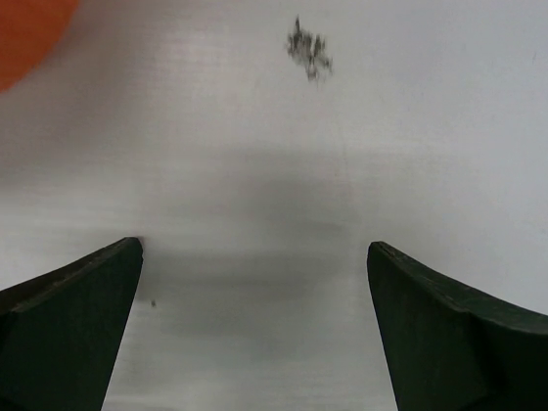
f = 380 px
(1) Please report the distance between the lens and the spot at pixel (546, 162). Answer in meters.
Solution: 0.168 m.
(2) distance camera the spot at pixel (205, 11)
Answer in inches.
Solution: 5.4 in.
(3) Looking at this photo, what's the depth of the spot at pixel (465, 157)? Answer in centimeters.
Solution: 16.2 cm.
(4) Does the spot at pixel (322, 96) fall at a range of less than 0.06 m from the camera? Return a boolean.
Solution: False
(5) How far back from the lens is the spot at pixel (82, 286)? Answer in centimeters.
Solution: 10.2 cm.
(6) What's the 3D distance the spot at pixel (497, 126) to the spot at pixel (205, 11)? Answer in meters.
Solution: 0.127 m.
